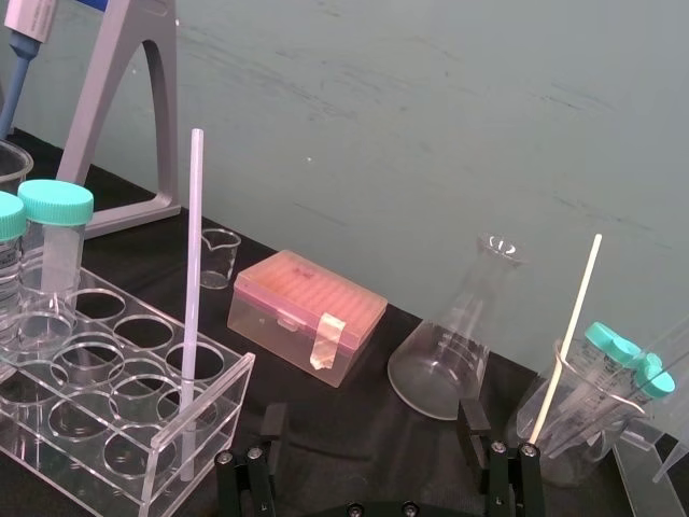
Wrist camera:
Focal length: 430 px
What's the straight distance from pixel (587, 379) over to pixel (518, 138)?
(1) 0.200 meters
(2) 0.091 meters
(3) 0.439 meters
3

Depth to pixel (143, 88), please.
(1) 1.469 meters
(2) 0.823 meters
2

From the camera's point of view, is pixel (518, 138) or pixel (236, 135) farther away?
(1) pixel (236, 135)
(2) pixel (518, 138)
1

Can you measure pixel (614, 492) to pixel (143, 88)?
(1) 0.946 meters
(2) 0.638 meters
1

